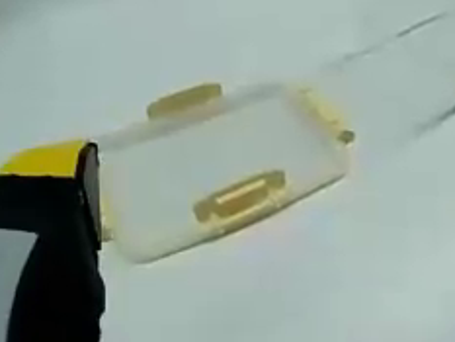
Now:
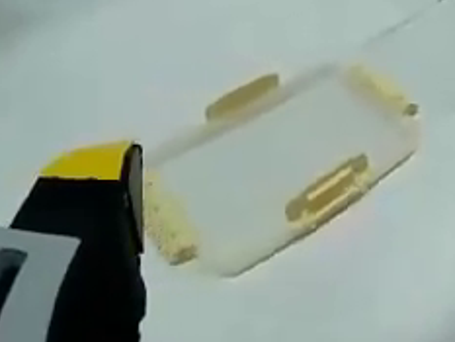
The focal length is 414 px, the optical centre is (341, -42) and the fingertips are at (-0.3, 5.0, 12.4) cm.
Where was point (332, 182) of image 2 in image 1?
[243, 191]
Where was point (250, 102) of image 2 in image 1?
[191, 107]
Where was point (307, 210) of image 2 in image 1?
[216, 213]
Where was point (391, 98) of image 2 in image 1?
[328, 123]
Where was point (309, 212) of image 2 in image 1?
[219, 215]
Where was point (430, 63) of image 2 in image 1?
[384, 92]
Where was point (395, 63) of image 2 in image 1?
[343, 90]
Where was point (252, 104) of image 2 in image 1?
[194, 110]
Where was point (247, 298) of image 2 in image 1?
[152, 284]
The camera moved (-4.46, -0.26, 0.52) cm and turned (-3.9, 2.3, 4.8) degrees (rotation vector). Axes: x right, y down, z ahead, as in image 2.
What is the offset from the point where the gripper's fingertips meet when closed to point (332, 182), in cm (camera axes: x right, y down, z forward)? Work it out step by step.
Same point in image 1: (243, 191)
Lens distortion: too large to triangulate
Estimated depth ≈ 20.6 cm
Right of the camera ≈ -0.5 cm
Down from the camera ≈ 12.4 cm
Offset = (right, down, depth) - fingertips = (-0.5, 12.4, 20.6) - (-0.3, 5.0, 12.4) = (-0.2, 7.4, 8.2) cm
Would closing now pinch that exact spot? no
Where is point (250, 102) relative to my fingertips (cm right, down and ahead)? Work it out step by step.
Same point in image 1: (191, 107)
Lens distortion: too large to triangulate
Estimated depth ≈ 28.1 cm
Right of the camera ≈ -6.5 cm
Down from the camera ≈ 10.4 cm
Offset = (right, down, depth) - fingertips = (-6.5, 10.4, 28.1) - (-0.3, 5.0, 12.4) = (-6.2, 5.4, 15.7) cm
Would closing now pinch that exact spot? no
